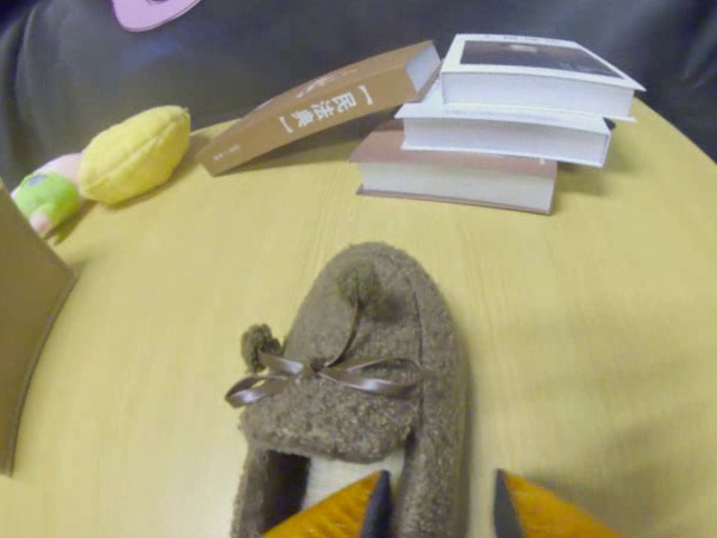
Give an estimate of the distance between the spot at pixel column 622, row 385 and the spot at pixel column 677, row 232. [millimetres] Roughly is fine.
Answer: 175 millimeters.
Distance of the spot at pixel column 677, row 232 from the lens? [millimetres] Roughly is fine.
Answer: 243 millimeters.
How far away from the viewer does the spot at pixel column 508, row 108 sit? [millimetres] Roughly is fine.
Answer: 279 millimeters.
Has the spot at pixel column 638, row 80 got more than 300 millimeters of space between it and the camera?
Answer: Yes.
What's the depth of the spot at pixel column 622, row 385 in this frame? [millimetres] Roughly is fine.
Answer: 177 millimeters.
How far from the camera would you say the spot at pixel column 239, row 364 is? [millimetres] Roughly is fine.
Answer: 249 millimeters.
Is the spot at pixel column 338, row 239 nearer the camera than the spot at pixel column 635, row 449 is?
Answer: No.
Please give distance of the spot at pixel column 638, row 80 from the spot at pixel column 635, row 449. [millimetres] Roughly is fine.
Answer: 710 millimeters.
